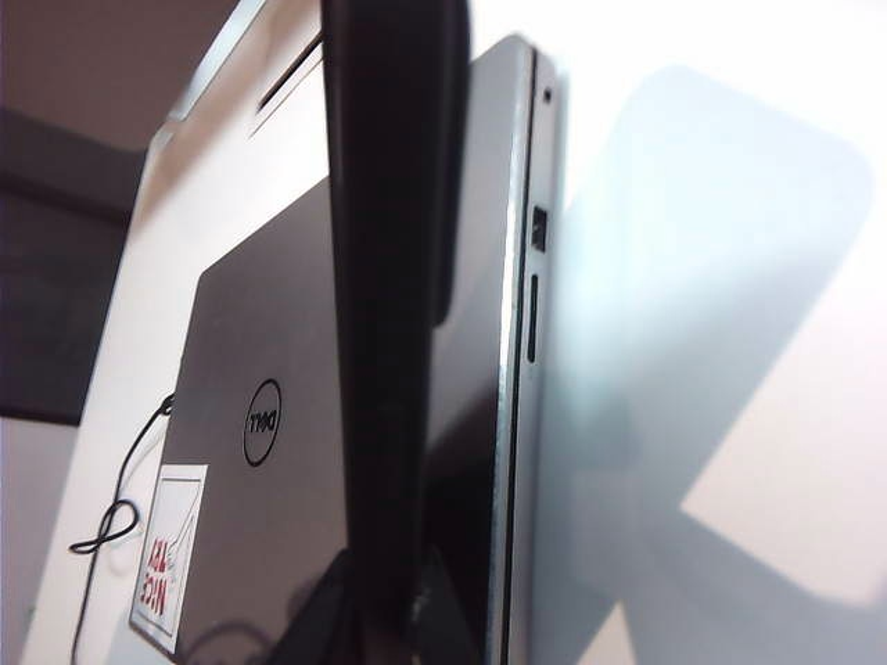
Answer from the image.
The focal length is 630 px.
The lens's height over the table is 5.1 inches.
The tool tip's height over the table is 2.8 inches.
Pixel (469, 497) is 0.7 inches above the table.
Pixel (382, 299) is 3.9 inches above the table.
